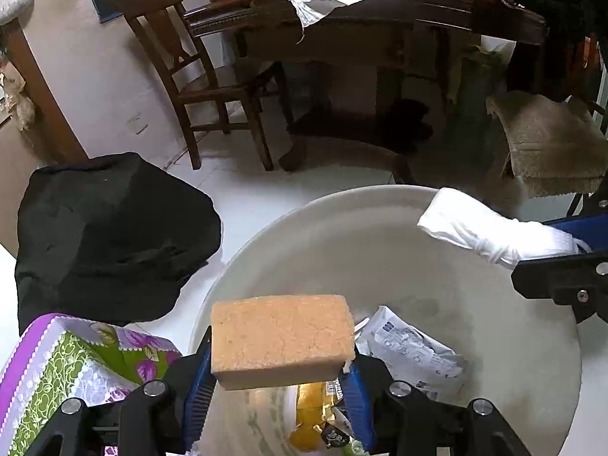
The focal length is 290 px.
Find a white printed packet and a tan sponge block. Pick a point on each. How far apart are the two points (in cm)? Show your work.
White printed packet: pixel (412, 351), depth ~ 27.6 cm
Tan sponge block: pixel (280, 341), depth ~ 9.3 cm
Offset in the image plane ~ 16.2 cm
Depth offset = 27.6 - 9.3 = 18.3 cm
Distance = sqrt(offset in the image plane**2 + depth offset**2) = sqrt(16.2**2 + 18.3**2) = 24.4 cm
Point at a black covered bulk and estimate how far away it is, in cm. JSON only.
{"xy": [112, 238], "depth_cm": 79.1}
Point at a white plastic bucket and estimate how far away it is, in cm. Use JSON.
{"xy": [515, 362], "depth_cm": 16.7}
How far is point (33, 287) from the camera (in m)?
0.759
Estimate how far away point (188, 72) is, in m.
1.245
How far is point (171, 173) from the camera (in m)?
1.365
